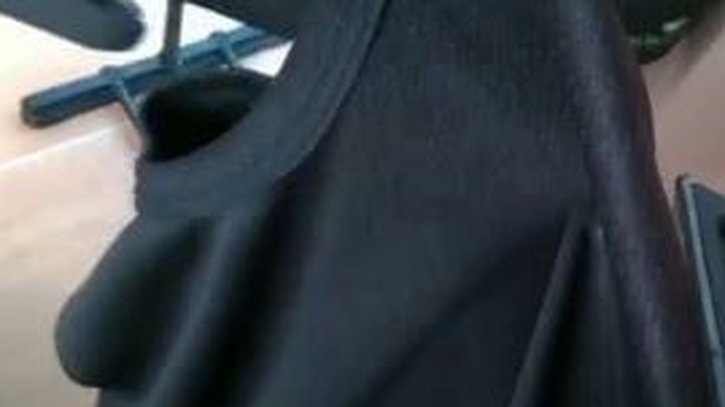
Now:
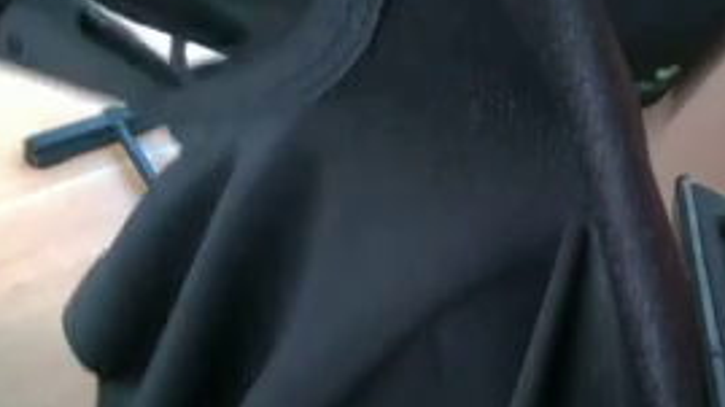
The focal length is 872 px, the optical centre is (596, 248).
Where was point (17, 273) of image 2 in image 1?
[16, 236]
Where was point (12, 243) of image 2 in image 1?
[10, 205]
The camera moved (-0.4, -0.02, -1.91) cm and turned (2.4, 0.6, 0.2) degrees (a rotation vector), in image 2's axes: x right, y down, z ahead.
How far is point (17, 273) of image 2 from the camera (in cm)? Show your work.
Same point in image 1: (16, 236)
Lens distortion: too large to triangulate
Depth by eye ≈ 100.2 cm
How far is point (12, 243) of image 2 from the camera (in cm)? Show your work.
Same point in image 1: (10, 205)
Lens distortion: too large to triangulate
Depth by eye ≈ 101.2 cm
